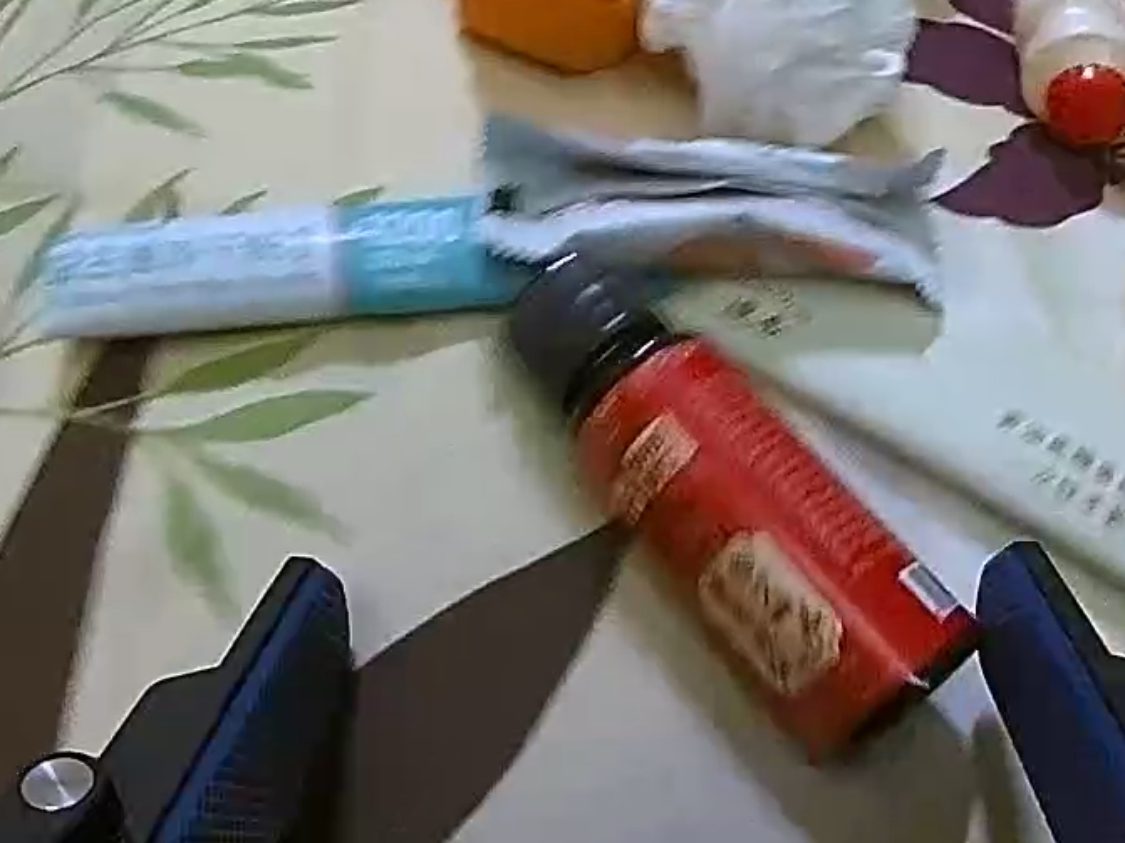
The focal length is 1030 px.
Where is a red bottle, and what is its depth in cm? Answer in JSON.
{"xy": [829, 617], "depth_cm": 10.7}
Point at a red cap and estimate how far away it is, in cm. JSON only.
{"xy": [1088, 103], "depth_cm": 18.0}
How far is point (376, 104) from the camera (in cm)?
17.5
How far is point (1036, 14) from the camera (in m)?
0.189
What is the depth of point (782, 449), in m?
0.120
